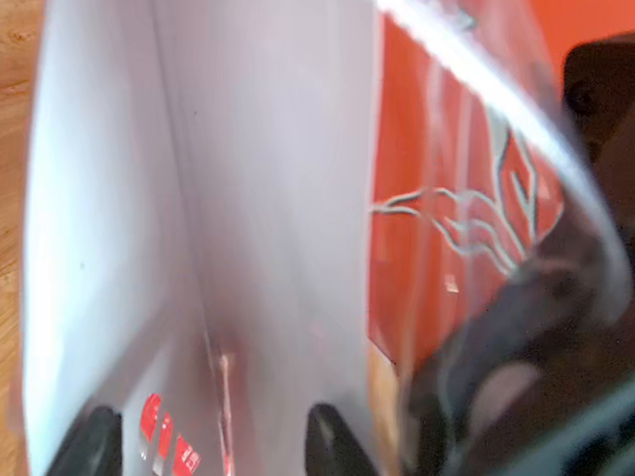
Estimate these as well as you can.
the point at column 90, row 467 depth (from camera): 7.9 cm
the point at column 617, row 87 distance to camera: 11.7 cm
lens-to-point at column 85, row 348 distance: 9.6 cm
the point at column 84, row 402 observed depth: 9.6 cm
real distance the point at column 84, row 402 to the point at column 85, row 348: 0.9 cm
